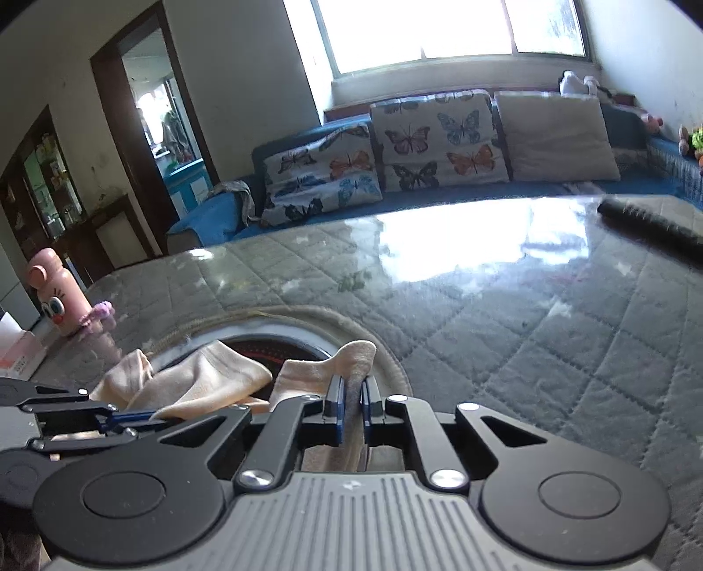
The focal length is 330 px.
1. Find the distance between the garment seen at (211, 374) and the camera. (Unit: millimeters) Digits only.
228
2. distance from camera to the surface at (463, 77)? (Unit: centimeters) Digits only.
177.7
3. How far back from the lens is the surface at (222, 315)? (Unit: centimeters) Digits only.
31.8
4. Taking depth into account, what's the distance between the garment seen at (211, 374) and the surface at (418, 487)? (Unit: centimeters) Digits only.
21.3
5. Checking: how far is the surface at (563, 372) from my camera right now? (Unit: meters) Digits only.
0.167
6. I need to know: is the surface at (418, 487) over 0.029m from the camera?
yes
